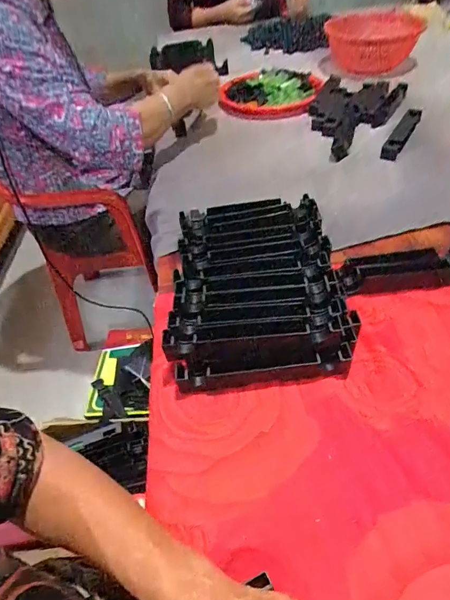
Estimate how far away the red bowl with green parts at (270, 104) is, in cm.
100.2
